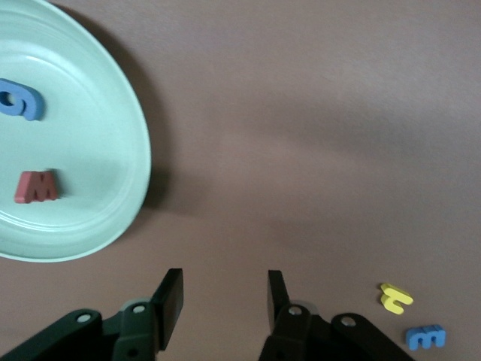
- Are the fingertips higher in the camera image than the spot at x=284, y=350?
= yes
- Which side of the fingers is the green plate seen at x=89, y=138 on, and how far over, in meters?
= left by 0.109
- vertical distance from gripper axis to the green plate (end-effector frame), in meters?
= up by 0.091
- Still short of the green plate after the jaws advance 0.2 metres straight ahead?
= no
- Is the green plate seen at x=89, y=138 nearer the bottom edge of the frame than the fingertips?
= no
